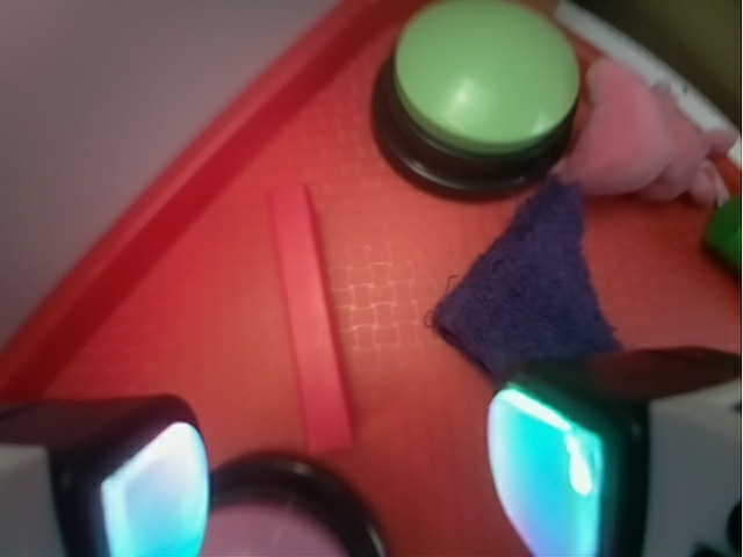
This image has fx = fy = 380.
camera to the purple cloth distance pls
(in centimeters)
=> 14 centimeters
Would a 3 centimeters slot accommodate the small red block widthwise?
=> yes
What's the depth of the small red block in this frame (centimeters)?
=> 13 centimeters
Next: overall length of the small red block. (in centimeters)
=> 9 centimeters
